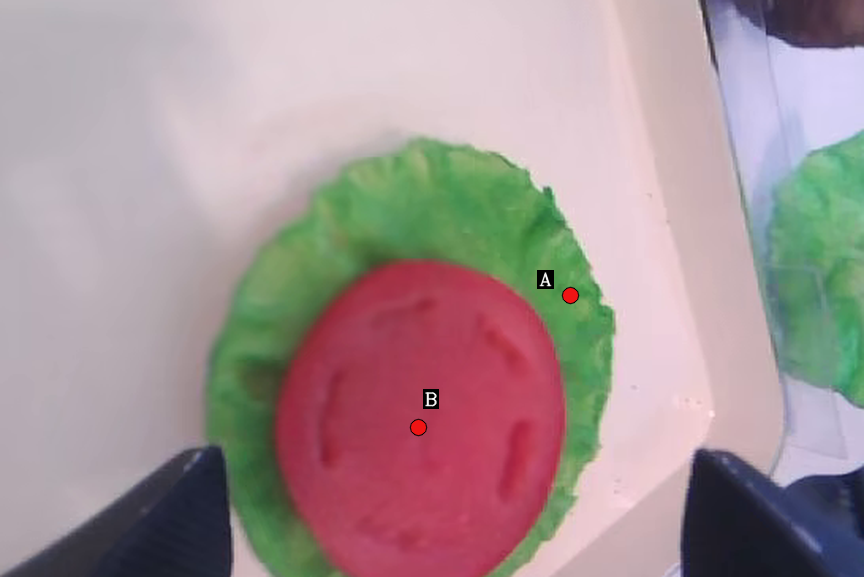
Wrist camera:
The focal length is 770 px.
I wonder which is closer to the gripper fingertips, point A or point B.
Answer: point B
